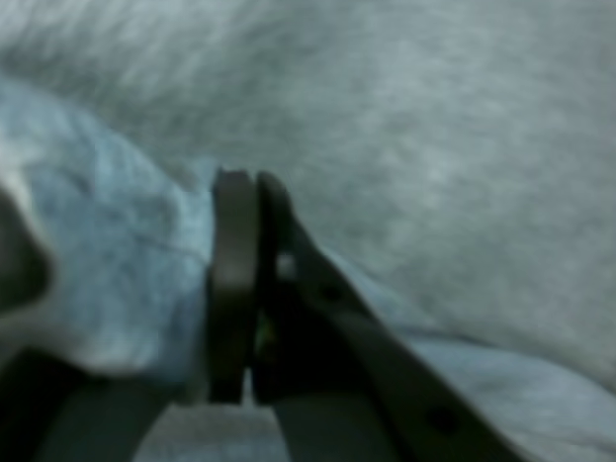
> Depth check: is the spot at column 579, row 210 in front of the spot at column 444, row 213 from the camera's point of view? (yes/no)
No
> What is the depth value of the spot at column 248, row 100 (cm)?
Around 17.5 cm
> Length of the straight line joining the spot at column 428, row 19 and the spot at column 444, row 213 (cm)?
Around 7.8 cm
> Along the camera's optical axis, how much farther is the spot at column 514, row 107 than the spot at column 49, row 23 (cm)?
Around 11.6 cm
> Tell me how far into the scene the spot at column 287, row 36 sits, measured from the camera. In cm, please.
Around 17.6 cm
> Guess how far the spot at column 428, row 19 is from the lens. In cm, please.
Around 21.0 cm
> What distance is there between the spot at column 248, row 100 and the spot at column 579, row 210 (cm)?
Around 20.2 cm
